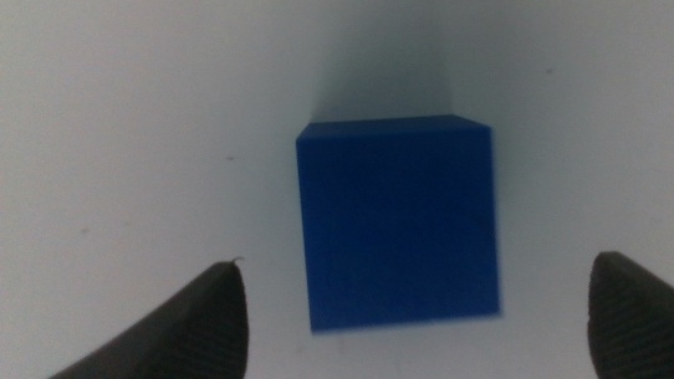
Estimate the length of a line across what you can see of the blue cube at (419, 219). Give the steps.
Real size ≈ 5.0 cm
Endpoints: (303, 229), (494, 214)
Size in the image = √((494 − 303)² + (229 − 214)²) = 192 px
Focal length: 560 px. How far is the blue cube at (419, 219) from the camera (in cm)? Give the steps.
Distance = focal length × real size / size in the image = 560 × 5.0 / 192 = 14.6 cm
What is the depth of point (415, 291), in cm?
14.6
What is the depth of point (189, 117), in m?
0.18
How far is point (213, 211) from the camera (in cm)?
19.0
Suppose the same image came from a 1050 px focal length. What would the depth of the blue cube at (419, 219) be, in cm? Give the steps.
Distance = focal length × real size / size in the image = 1050 × 5.0 / 192 = 27.3 cm
